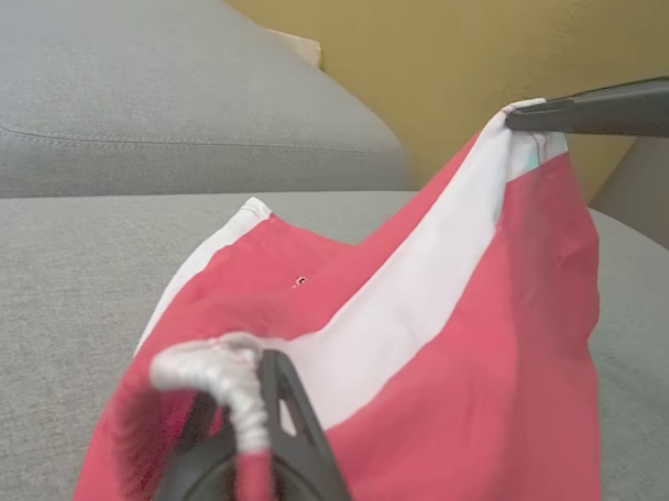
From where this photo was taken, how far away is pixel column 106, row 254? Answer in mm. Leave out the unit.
275
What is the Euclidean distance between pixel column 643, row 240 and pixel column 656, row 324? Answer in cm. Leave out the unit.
23.6
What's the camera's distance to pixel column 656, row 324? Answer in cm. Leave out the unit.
42.7
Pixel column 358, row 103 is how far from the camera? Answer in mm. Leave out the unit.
824
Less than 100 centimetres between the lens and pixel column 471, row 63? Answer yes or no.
Yes.
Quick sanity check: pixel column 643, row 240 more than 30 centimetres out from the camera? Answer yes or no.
Yes.
